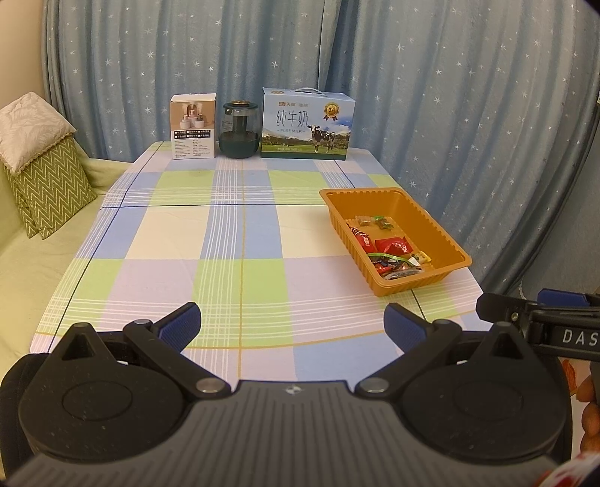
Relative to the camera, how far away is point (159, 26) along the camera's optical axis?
81.5 centimetres

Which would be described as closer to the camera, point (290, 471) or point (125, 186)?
point (290, 471)

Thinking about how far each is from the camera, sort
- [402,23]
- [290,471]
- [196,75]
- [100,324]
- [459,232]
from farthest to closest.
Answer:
[459,232], [196,75], [402,23], [100,324], [290,471]

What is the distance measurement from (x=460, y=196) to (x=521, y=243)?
17.74 inches

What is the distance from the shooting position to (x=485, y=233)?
1110mm

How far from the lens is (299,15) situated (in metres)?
0.708

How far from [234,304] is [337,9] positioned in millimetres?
943

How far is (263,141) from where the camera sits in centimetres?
80.3

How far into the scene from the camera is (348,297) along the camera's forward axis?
44.1cm

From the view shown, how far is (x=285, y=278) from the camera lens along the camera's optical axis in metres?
0.462

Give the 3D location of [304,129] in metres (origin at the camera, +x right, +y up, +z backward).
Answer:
(0.036, 0.324, -0.798)

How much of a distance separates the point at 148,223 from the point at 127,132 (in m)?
0.978

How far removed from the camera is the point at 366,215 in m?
0.621

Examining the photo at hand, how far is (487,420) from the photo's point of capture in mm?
39

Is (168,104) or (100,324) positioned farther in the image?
(168,104)

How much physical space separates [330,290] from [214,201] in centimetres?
34.0

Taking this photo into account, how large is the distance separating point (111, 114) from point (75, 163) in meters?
0.305

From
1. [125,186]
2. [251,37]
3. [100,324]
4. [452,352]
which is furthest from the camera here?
[251,37]

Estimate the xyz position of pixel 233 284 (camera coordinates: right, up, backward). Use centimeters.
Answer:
(-9.5, -7.6, -43.9)

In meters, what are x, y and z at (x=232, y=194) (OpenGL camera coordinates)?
(-0.144, 0.103, -0.652)

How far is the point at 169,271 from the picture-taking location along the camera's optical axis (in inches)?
17.36

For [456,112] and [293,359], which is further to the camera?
[456,112]

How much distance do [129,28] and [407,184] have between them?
1.449 metres
